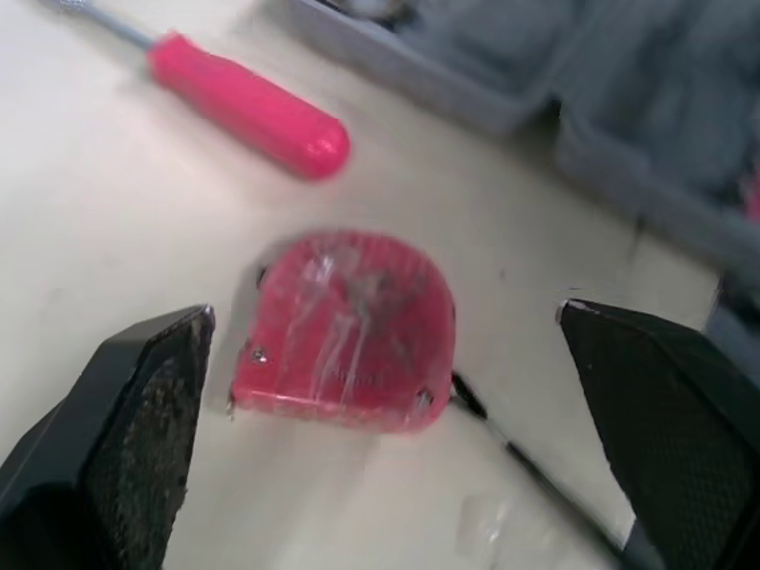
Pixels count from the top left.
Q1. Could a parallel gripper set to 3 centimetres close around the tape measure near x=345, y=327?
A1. no

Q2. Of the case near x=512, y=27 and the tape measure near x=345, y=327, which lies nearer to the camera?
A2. the tape measure

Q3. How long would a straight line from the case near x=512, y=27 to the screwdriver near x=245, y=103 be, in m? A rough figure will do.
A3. 0.11 metres

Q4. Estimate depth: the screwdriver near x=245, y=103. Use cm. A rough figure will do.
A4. 18 centimetres

